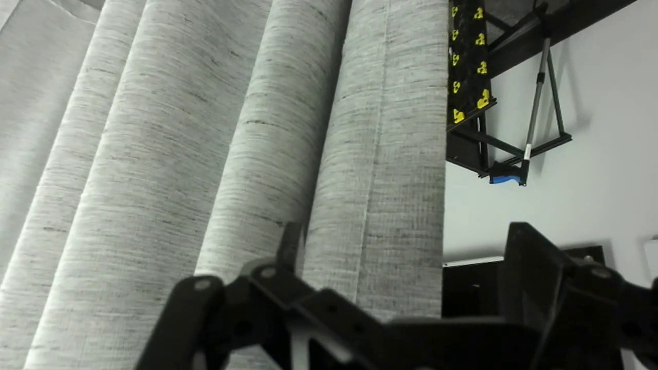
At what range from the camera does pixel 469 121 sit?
1.241 metres

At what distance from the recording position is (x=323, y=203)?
0.206m

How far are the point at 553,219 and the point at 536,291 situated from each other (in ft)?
3.951

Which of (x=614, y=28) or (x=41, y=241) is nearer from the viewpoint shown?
(x=41, y=241)

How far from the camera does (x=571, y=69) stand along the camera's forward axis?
1331 mm

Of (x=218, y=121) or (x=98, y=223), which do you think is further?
(x=218, y=121)

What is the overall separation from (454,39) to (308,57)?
1.220 m

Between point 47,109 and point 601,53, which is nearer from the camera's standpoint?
point 601,53

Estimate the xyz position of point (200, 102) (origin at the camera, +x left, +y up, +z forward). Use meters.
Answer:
(0.106, 0.068, 0.308)

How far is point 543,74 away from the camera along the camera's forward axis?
1308 mm

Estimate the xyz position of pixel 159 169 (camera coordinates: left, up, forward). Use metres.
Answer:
(0.123, 0.012, 0.271)

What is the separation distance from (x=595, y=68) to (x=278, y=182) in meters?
1.467

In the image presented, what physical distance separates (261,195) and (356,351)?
0.147m

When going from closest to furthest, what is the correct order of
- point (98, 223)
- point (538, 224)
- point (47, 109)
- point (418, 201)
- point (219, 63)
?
1. point (418, 201)
2. point (98, 223)
3. point (219, 63)
4. point (538, 224)
5. point (47, 109)

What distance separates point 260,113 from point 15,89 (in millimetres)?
1946

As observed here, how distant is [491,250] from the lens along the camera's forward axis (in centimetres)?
130.3

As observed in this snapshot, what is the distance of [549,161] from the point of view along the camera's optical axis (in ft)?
4.069

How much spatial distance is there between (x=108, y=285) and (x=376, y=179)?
0.585 ft

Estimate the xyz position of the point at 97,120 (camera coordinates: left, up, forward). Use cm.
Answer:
(19.2, 5.4, 31.2)

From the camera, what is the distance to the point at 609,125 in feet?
3.825

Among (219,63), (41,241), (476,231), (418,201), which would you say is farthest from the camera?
(476,231)

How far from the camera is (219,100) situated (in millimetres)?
323

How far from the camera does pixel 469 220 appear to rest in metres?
1.400
